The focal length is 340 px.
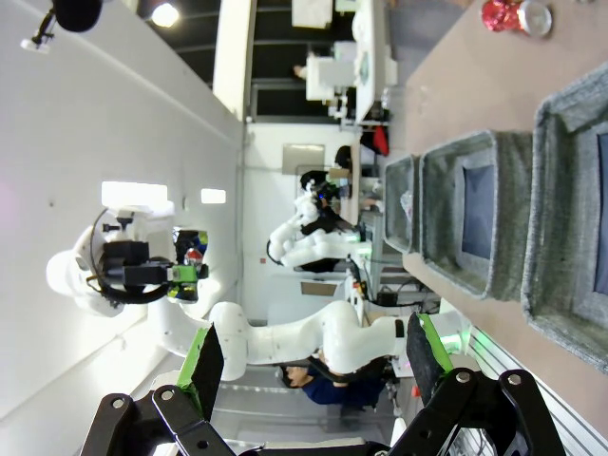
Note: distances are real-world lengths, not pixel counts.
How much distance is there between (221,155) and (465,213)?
4.345 m

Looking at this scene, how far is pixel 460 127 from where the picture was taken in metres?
0.636

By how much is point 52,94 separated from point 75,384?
1829mm

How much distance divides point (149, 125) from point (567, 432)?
321.1cm

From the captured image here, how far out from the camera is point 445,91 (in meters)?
0.704

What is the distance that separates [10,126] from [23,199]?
0.404 m

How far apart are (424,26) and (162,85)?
2.612m

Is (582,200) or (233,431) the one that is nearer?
(582,200)

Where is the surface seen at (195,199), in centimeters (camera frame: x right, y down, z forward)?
(-120.3, -42.4, 380.6)

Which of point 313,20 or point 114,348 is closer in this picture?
point 114,348

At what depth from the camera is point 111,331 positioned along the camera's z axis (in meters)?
2.288

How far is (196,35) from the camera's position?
203.37 inches

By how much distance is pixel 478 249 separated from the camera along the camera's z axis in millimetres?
554

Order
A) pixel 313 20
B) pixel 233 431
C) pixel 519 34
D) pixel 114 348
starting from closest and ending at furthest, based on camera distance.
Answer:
pixel 519 34
pixel 114 348
pixel 233 431
pixel 313 20

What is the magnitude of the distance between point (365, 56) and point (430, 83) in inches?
48.80

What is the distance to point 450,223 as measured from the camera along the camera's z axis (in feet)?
2.125

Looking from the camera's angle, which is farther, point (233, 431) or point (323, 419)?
point (323, 419)

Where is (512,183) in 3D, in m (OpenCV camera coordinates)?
(0.256, -0.065, 0.366)

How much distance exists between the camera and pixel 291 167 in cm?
558.3

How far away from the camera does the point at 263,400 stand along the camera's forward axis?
416.7cm

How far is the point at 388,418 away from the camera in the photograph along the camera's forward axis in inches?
160.31

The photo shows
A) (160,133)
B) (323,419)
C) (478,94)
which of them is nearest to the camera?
(478,94)

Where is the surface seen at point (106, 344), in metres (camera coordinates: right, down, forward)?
(-1.437, 0.789, 2.211)
